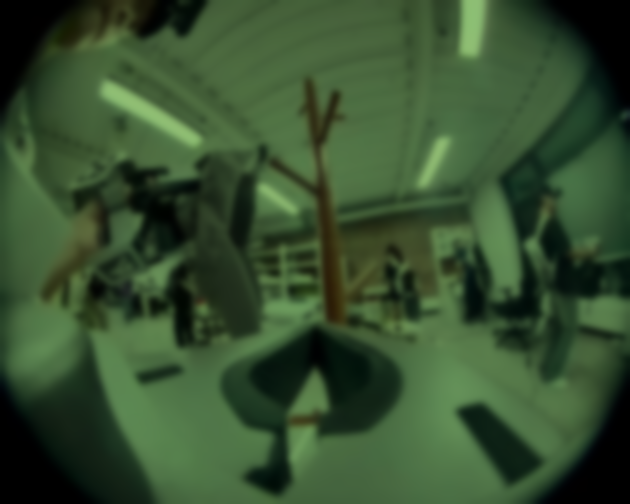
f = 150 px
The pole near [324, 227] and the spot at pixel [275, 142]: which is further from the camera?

The spot at pixel [275, 142].

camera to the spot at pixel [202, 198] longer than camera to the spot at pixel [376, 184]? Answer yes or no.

No.

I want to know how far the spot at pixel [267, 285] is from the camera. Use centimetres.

About 338 cm.

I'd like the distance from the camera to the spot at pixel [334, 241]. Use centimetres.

About 20 cm.

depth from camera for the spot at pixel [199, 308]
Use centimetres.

About 168 cm.

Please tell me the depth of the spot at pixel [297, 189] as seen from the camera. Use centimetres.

About 235 cm.

